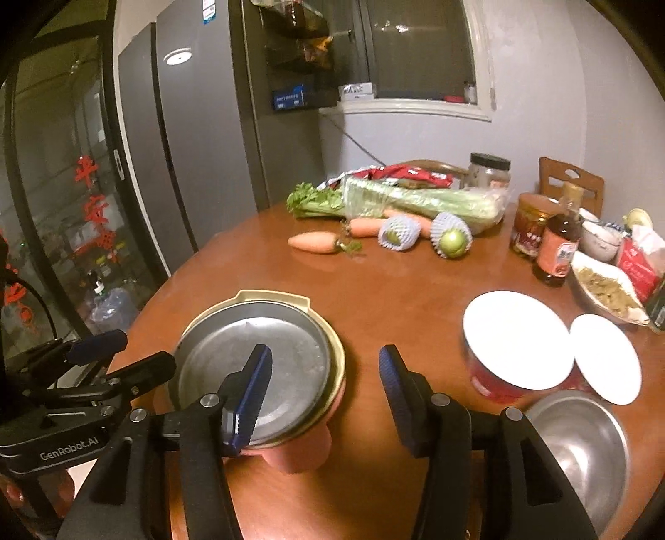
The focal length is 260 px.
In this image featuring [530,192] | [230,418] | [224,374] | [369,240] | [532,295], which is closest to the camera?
[230,418]

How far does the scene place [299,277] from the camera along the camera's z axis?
35.0 cm

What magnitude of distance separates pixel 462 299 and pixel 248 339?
0.246 metres

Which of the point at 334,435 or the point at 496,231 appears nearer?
the point at 334,435

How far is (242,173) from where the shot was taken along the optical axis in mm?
838

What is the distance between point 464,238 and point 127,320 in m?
1.532

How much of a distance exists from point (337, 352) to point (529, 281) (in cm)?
31.1

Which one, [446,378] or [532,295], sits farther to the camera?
[532,295]

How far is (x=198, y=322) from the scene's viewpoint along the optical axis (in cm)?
22.1

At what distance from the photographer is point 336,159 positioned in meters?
1.339

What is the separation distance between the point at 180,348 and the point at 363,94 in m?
1.402

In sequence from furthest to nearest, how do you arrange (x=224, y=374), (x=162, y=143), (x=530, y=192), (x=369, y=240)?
(x=530, y=192), (x=162, y=143), (x=369, y=240), (x=224, y=374)

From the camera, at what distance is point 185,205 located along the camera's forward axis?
105.6 cm

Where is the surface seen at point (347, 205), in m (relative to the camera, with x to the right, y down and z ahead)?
(0.034, -0.140, 0.443)

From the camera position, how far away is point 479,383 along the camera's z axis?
17.7 centimetres

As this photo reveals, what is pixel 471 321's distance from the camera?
18.5 cm

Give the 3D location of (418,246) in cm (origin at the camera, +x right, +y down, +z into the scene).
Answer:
(14.5, -6.1, 39.2)

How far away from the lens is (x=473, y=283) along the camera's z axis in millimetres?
304

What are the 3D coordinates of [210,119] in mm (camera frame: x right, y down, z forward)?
(-438, -615, 735)

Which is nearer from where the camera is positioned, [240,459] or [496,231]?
[240,459]

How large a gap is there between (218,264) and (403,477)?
0.395 metres

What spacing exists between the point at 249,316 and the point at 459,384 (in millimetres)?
206

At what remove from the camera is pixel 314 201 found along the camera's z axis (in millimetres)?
471
